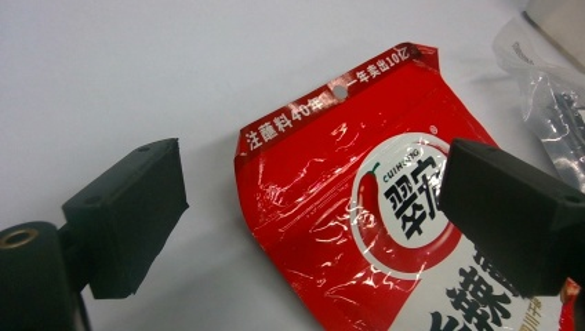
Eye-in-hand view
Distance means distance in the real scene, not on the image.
The distance separating the spot at column 496, row 178 and the spot at column 294, row 97 is roughly 12.1 cm.
As the crow flies, the spot at column 148, row 28 to the spot at column 51, row 26 is 4.5 cm.
The spot at column 51, row 26 lies at roughly 15.2 cm from the camera.
Out of the spot at column 148, row 28 and the spot at column 6, row 170, the one further from the camera is the spot at column 148, row 28.
In this photo, of the spot at column 191, row 177 and the spot at column 553, row 86, the one closer to the camera is the spot at column 191, row 177.
In camera coordinates, the spot at column 496, row 178 has a depth of 7.5 cm.
